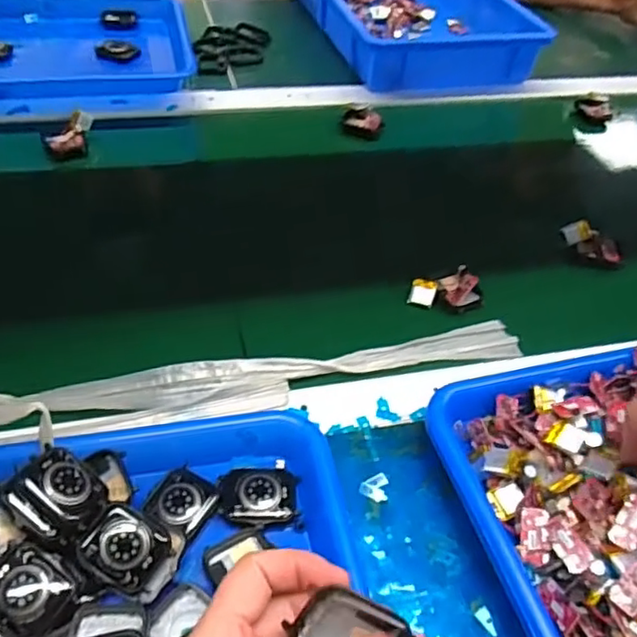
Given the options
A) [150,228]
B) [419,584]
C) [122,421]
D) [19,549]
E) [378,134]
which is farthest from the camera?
[150,228]

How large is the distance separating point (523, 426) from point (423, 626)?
0.444 ft

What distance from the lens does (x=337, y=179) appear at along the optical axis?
128.2cm

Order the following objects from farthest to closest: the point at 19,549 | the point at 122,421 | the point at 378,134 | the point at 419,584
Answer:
the point at 378,134
the point at 122,421
the point at 419,584
the point at 19,549

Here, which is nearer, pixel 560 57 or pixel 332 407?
pixel 332 407

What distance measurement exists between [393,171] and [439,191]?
0.360 feet

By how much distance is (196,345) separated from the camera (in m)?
1.272

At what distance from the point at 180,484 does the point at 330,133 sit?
470 millimetres

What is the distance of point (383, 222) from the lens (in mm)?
1356

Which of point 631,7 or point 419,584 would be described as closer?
point 419,584

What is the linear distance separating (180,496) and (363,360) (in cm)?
16.9

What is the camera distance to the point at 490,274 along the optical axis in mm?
1461

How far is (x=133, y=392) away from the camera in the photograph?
1.287 feet

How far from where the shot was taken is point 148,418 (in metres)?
0.390

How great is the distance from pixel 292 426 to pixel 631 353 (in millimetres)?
247

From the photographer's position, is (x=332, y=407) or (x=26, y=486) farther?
(x=332, y=407)

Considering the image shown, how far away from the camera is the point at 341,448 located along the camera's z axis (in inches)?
15.72

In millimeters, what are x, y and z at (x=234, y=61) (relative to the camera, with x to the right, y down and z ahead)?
(-102, -310, 766)

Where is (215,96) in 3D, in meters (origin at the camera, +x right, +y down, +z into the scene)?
(-0.114, -0.244, 0.696)

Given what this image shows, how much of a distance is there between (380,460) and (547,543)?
11.3cm

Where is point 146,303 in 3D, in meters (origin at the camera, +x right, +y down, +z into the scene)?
(-0.333, -0.027, 1.183)

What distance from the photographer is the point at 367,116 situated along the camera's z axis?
687 millimetres

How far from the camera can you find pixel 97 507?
0.320 m
